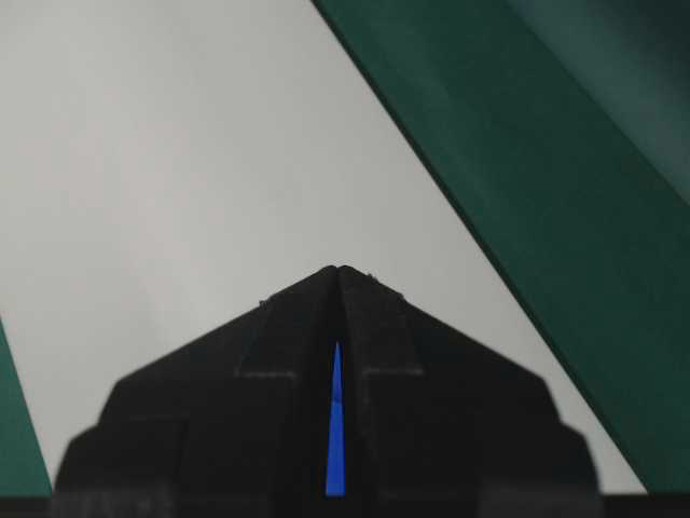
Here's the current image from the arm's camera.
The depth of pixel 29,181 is 0.39 m.
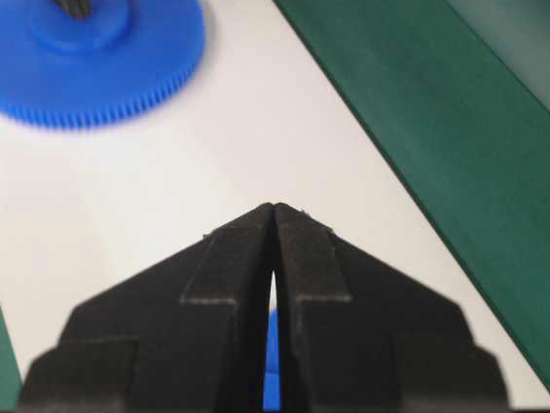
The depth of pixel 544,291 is 0.34 m.
